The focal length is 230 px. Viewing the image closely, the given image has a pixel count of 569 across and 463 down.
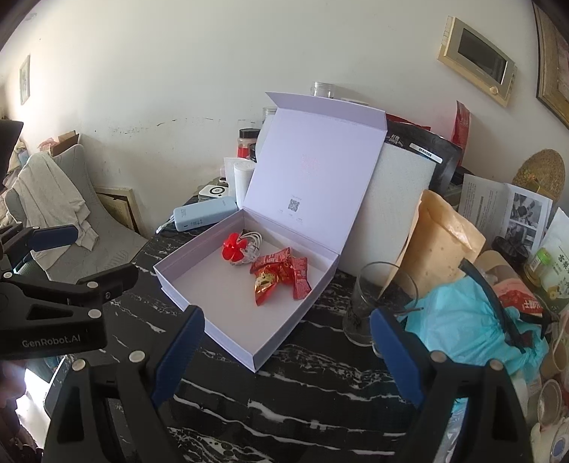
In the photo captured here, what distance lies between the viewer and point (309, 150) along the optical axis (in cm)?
39.7

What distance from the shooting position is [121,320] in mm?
303

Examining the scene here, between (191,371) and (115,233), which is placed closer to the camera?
(191,371)

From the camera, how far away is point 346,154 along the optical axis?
0.36m

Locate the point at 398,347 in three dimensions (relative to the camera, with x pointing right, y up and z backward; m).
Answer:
(0.046, -0.046, -0.076)

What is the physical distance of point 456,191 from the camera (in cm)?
39.1

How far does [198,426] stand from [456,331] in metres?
0.33

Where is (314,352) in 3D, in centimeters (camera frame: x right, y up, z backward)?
(4.3, -17.4, -30.0)

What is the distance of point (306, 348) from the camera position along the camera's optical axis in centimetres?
30.5

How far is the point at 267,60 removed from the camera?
1.565 feet

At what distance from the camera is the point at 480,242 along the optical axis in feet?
0.74

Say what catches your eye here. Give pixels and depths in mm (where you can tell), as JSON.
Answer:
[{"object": "glass mug", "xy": [379, 303]}, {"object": "white foam block", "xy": [397, 216], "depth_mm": 346}, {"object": "turquoise plastic bag", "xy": [472, 322], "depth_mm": 173}]

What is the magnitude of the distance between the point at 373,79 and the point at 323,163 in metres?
0.30

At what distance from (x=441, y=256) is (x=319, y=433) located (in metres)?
0.30

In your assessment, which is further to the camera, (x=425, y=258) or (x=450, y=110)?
(x=450, y=110)

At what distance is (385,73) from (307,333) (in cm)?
58.6

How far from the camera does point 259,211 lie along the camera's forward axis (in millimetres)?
455

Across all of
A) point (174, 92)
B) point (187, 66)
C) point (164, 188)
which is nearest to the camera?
point (187, 66)
